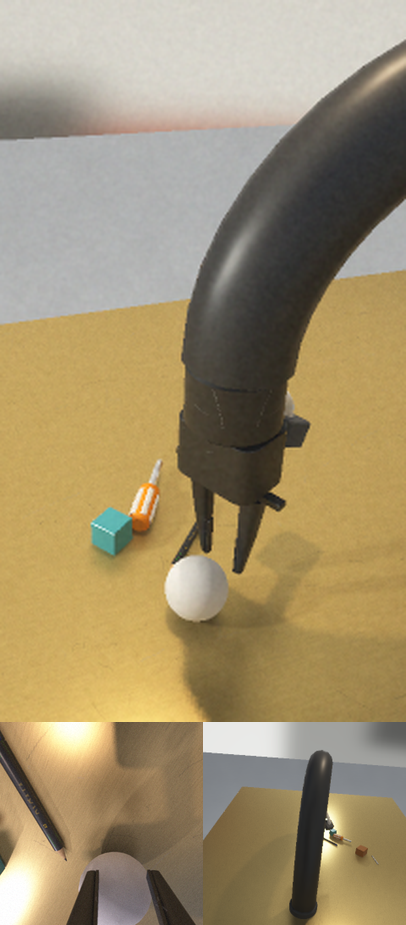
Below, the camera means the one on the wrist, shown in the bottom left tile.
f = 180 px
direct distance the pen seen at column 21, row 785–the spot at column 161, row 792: 88 mm
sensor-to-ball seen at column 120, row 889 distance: 99 mm
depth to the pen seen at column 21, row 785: 107 mm
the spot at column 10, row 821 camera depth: 127 mm
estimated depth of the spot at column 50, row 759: 106 mm
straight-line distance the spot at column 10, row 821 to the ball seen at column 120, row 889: 89 mm
